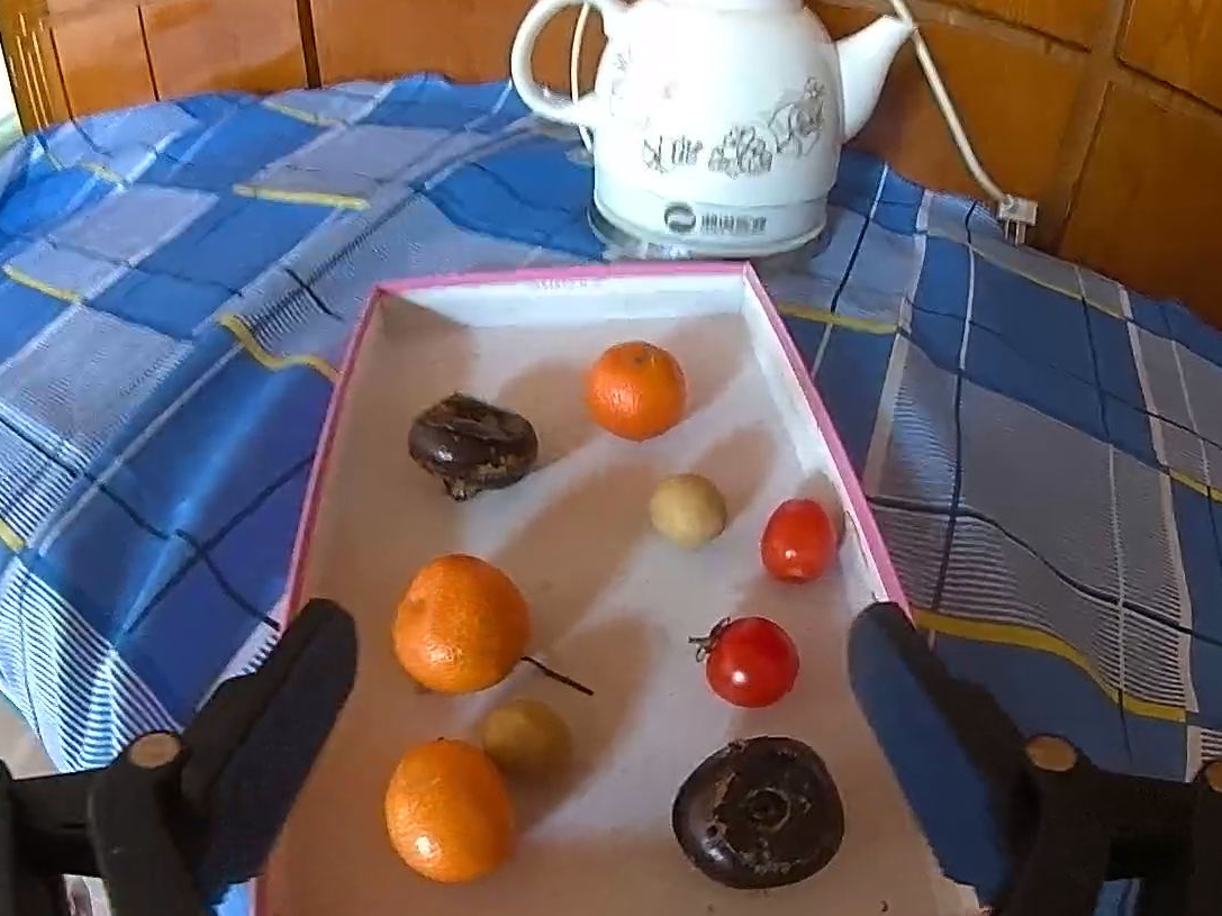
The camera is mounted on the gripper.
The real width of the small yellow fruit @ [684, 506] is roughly 1.0 in.
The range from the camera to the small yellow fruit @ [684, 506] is 9.2 in.
